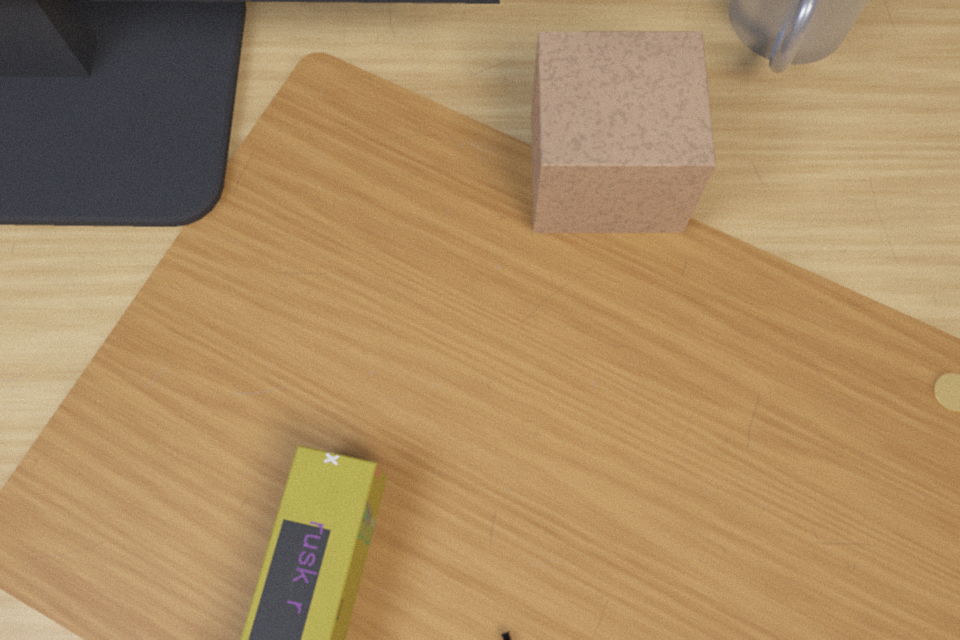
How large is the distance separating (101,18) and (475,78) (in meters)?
0.224

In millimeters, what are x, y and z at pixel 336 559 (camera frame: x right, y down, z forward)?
(-63, 105, 388)

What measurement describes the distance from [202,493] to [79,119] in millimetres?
227

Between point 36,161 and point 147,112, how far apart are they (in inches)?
2.59

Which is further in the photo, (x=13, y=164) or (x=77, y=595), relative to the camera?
(x=13, y=164)

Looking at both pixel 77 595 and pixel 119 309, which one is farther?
pixel 119 309

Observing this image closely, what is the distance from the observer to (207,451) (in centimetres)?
44.8

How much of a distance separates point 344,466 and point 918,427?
0.288 meters

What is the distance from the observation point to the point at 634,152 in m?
0.417

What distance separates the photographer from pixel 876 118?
51.3 centimetres

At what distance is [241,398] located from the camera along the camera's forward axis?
0.457 metres

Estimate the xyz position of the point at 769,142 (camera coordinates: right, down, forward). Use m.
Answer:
(0.166, -0.102, 0.508)

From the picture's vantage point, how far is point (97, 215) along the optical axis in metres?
0.482

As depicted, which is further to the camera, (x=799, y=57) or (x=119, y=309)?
(x=799, y=57)

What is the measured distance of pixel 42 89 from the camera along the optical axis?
0.508 metres

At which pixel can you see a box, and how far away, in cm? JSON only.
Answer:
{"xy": [619, 131], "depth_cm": 42.1}

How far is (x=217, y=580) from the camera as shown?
427 millimetres

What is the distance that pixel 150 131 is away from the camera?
49.9 cm
